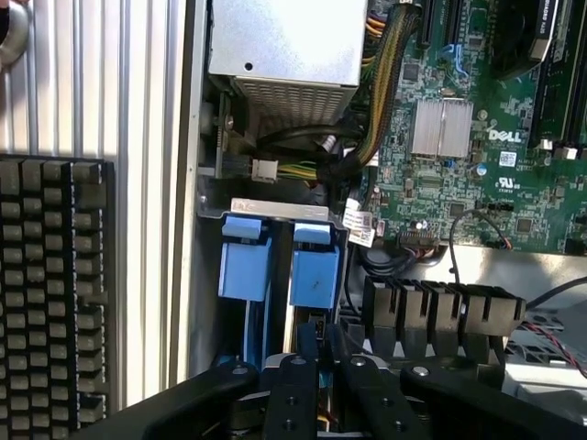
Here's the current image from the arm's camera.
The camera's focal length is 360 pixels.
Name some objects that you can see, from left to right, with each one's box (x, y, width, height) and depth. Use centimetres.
black keyboard: [0, 156, 116, 283]; 30.9 cm
silver heat sink: [208, 0, 159, 135]; 14.8 cm
green motherboard: [370, 0, 217, 255]; 29.9 cm
silver heat sink: [411, 99, 62, 59]; 28.5 cm
black cooling fan: [492, 0, 67, 80]; 22.9 cm

